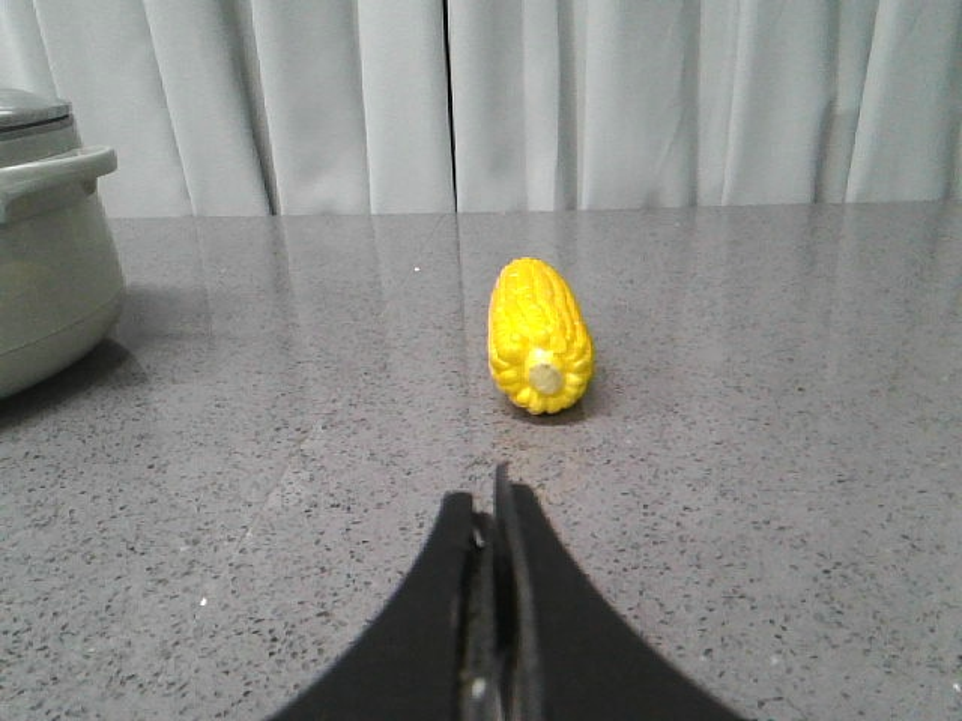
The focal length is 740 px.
Relative to the jaws, the side-to-side position of the pot at (62, 281) is 22 centimetres to the left.
The distance between the lens and the yellow corn cob at (538, 341) is 34 centimetres.
The approach-axis offset between the TCP and the pot at (62, 281) is 27 centimetres.
